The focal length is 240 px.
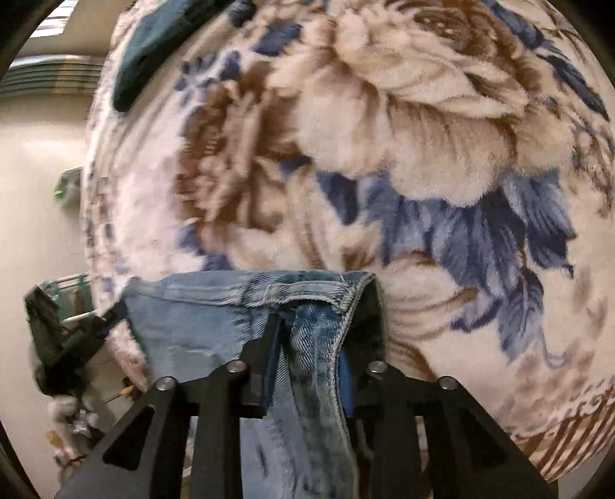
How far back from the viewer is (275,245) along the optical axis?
164mm

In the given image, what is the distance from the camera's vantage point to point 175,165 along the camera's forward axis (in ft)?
0.667

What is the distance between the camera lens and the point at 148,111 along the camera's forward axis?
22.3cm

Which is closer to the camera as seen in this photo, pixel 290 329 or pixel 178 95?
pixel 290 329

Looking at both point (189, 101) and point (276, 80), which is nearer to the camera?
point (276, 80)

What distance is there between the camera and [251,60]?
144 millimetres

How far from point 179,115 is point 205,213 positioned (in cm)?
12.4

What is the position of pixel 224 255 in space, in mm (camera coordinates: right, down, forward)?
(-68, -4, 190)

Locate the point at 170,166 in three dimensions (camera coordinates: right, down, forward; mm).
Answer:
(-144, -100, 208)

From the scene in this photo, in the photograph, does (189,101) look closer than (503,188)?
No

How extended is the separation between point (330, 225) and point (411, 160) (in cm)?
6.2

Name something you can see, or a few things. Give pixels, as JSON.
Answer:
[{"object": "pants", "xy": [199, 318]}]

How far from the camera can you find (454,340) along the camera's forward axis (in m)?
0.113

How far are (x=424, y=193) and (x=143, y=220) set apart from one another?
0.309 m

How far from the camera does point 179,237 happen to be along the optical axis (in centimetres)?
21.6

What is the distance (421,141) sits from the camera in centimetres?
10.7

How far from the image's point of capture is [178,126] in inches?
7.63

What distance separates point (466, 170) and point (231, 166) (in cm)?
16.2
